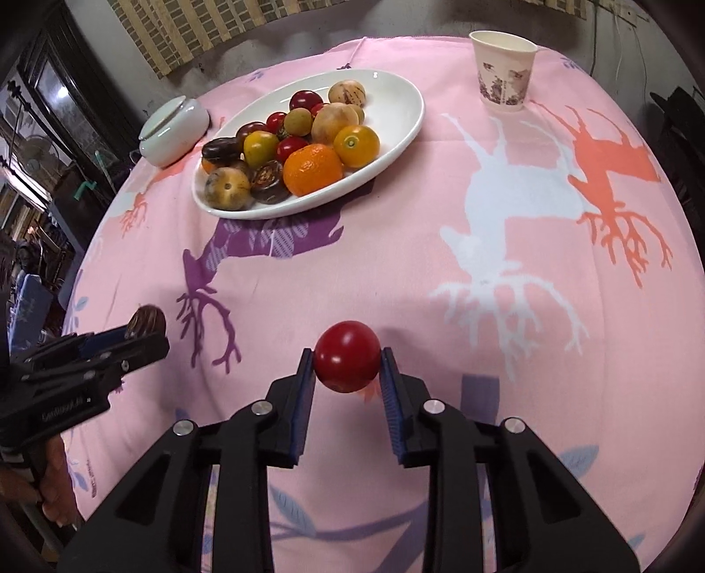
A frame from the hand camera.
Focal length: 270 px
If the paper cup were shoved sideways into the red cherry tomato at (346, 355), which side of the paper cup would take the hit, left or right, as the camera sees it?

left

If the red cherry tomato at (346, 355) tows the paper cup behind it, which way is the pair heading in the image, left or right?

left

